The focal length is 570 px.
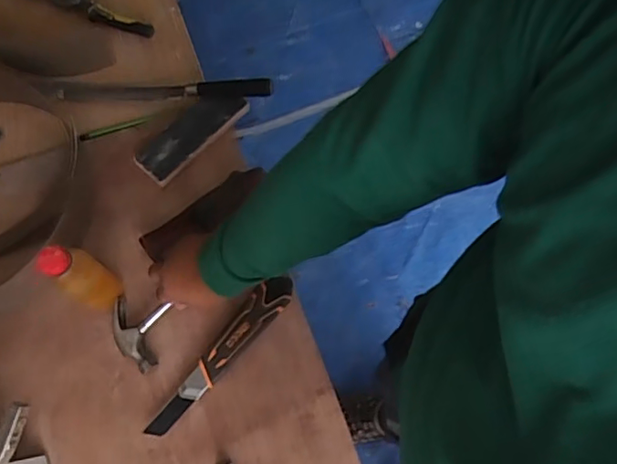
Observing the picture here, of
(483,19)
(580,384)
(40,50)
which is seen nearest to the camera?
(580,384)

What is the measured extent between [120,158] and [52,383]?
1.015ft

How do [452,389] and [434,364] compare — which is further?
[434,364]

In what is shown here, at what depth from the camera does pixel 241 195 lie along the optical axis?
28.51 inches

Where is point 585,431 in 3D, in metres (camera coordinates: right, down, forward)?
(0.112, 0.080, 0.229)

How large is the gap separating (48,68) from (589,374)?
0.859 metres

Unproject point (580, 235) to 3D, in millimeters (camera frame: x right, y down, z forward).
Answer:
(105, 1, 219)

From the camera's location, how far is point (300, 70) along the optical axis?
5.013ft

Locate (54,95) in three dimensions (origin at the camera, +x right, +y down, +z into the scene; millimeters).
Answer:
(-374, -201, 835)

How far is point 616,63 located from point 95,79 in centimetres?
80.0

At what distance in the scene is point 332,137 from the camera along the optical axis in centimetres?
39.4

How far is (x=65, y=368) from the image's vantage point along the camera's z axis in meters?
0.715

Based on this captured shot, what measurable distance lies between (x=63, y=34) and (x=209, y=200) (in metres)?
0.378

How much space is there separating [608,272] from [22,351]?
70.5 centimetres

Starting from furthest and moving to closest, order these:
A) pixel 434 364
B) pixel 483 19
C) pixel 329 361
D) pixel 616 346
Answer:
pixel 329 361, pixel 434 364, pixel 483 19, pixel 616 346

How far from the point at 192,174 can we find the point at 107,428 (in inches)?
13.81

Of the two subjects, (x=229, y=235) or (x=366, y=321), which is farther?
(x=366, y=321)

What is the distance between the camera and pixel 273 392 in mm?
715

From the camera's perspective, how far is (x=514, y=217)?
0.843 ft

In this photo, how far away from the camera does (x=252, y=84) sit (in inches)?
31.26

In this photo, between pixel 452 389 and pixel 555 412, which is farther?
pixel 452 389

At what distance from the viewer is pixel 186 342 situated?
0.731 m

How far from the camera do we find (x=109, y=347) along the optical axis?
0.717 metres
